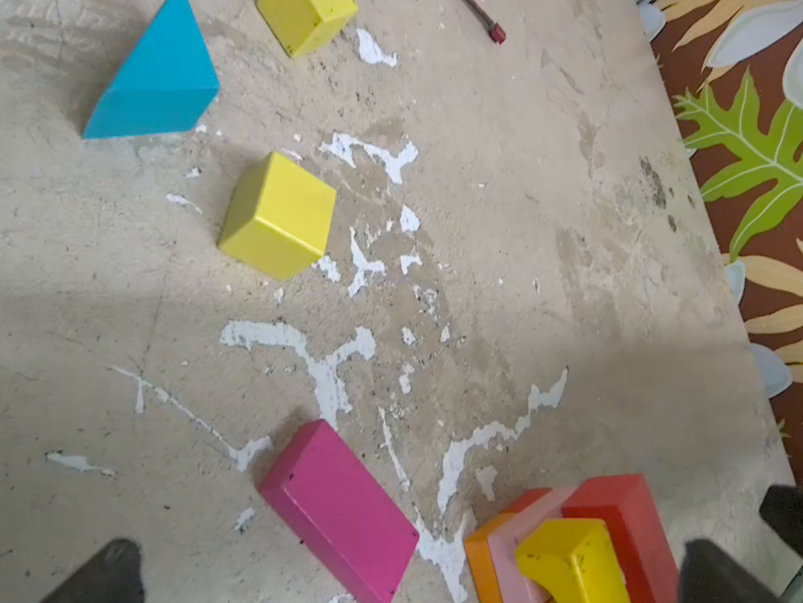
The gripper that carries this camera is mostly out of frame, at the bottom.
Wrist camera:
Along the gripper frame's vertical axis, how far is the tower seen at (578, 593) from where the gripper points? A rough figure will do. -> The TCP, moving up or down in the gripper's own frame to center on the tower seen at (578, 593), needs to go 4in down.
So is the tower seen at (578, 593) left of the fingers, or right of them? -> With respect to the fingers, the tower seen at (578, 593) is located on the right.
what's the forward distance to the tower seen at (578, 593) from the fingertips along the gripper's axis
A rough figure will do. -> In the gripper's forward direction, the gap from the tips to the tower seen at (578, 593) measures 3in.
